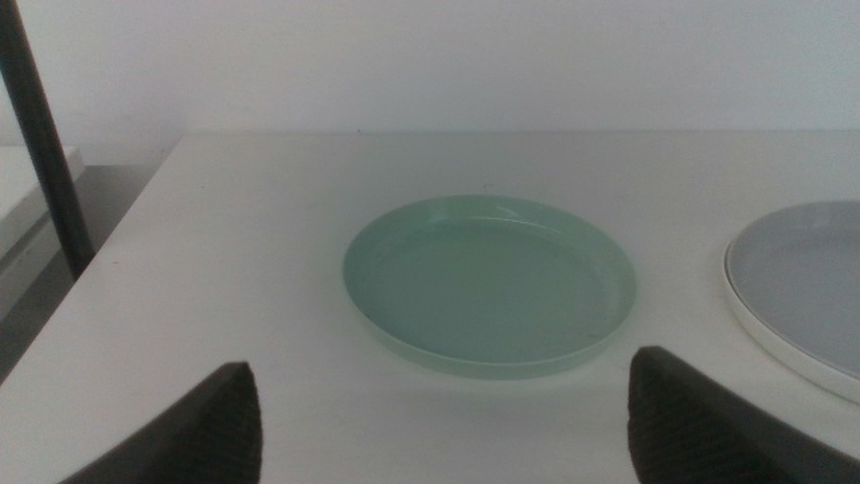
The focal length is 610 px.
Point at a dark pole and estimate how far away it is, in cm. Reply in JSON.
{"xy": [24, 89], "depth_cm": 36.0}
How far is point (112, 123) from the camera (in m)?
0.616
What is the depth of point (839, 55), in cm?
61.4
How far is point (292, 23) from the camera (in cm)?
57.5
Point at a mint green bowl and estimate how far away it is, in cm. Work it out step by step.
Pixel: (491, 283)
Edges: (345, 277), (633, 296)
Size in the image = √((633 − 345)² + (296 − 277)²) = 289 px
Real size ≈ 18.4 cm
Distance from the camera = focal length × real size / size in the image = 610 × 18.4 / 289 = 38.8 cm
